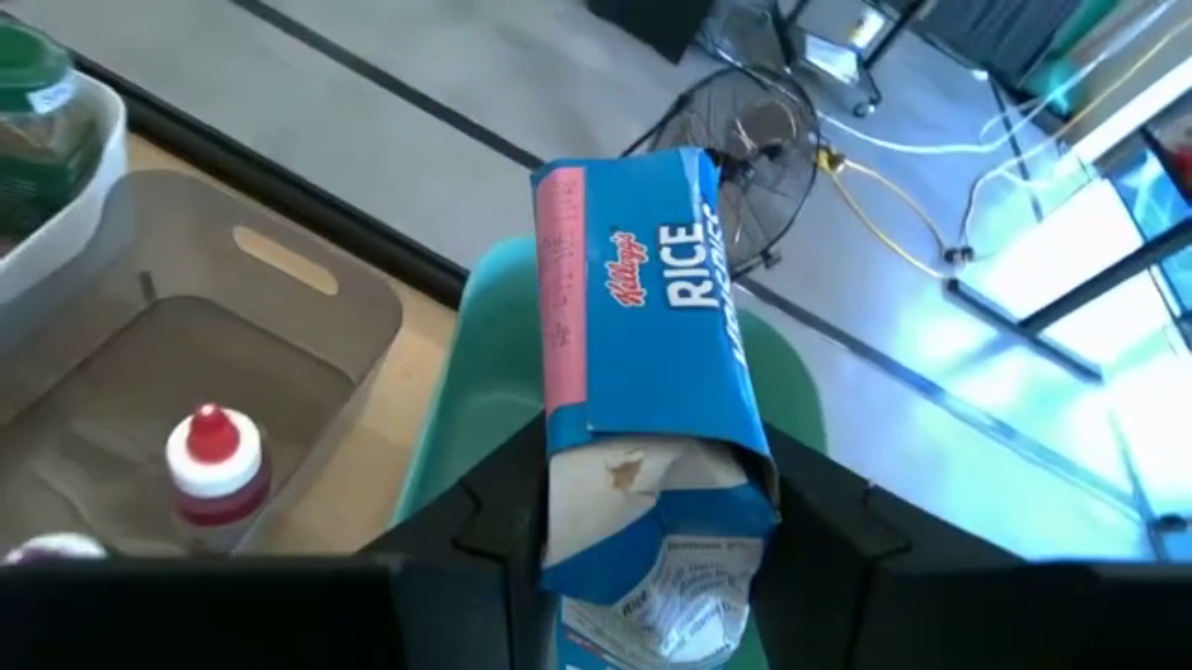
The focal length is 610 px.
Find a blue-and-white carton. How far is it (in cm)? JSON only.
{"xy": [663, 477], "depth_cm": 7.6}
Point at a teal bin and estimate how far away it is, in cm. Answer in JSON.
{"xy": [490, 384], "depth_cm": 35.9}
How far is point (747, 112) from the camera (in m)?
1.587
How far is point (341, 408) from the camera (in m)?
0.325
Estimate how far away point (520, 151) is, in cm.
184.8
